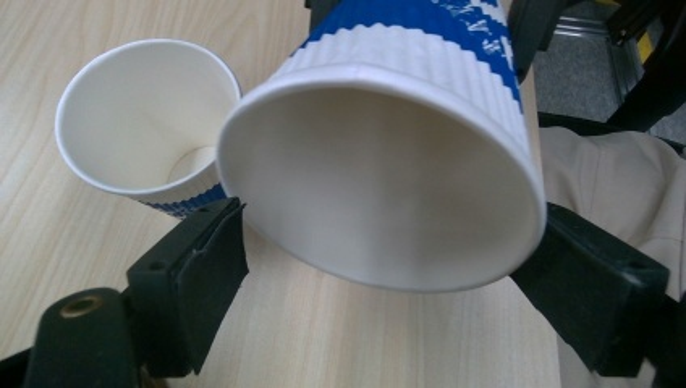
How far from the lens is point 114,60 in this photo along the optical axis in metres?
0.166

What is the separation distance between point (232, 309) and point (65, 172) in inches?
5.92

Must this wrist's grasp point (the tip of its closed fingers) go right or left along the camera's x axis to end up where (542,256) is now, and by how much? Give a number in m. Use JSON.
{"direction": "right", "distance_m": 0.035}

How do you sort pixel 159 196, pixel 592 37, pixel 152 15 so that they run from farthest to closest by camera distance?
pixel 592 37 → pixel 152 15 → pixel 159 196

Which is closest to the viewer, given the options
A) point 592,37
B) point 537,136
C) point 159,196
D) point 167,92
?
point 159,196

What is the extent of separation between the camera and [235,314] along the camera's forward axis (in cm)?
21.1

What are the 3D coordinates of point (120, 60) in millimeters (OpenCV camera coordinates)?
(-107, -65, 168)

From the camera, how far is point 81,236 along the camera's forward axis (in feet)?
0.728

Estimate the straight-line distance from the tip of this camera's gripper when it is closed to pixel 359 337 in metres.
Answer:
0.124

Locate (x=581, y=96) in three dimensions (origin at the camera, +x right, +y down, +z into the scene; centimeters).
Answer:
(78.6, -32.5, 114.9)

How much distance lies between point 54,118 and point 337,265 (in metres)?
0.256

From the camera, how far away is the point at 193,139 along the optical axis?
0.243 m

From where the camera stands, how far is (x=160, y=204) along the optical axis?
0.534 feet

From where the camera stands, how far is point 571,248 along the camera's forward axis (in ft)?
0.223

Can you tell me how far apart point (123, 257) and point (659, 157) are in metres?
0.484

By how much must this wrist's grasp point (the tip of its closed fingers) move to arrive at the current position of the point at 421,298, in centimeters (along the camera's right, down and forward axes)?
(3.9, 5.8, 10.6)

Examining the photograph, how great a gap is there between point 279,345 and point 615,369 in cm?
17.6

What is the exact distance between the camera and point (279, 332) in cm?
20.9

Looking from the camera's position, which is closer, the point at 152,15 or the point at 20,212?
the point at 20,212

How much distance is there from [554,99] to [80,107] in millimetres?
1292

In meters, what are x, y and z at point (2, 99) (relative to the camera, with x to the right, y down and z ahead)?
(-0.247, -0.069, 0.253)

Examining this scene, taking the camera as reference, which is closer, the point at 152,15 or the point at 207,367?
the point at 207,367

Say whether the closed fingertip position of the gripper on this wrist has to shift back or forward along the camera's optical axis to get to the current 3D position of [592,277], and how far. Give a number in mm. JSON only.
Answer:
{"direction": "back", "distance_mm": 50}

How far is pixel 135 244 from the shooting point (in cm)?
22.2

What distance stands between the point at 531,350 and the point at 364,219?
0.556 feet

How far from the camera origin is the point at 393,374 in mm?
204

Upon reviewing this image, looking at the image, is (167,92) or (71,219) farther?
(71,219)
